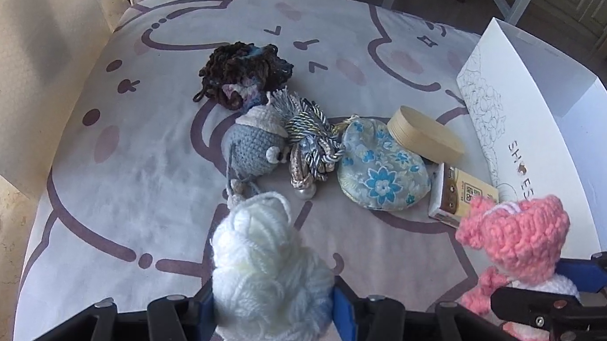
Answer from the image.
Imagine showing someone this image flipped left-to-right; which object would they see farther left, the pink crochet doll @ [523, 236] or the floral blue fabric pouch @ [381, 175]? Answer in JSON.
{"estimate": "the pink crochet doll"}

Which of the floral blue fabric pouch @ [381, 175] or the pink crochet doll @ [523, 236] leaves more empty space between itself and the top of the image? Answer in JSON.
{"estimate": "the pink crochet doll"}

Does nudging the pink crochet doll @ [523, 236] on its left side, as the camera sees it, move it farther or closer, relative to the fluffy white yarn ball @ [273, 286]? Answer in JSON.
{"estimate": "farther"}

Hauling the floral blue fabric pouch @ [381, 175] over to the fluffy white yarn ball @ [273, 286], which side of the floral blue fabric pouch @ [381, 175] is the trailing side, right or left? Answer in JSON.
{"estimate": "right"}

